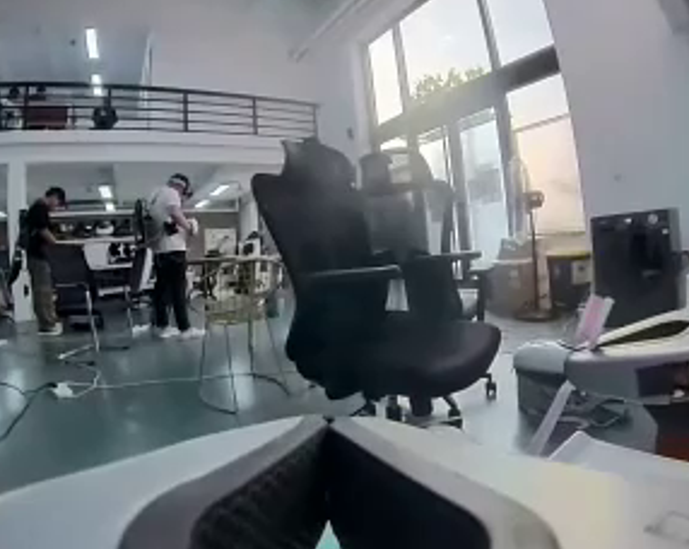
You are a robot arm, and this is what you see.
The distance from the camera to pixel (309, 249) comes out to 1.1m.
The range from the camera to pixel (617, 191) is 2.8m.
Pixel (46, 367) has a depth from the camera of 2.2m.
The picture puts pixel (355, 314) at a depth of 1.2m.
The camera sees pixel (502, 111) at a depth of 3.9m.
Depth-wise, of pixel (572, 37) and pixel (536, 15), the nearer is pixel (572, 37).
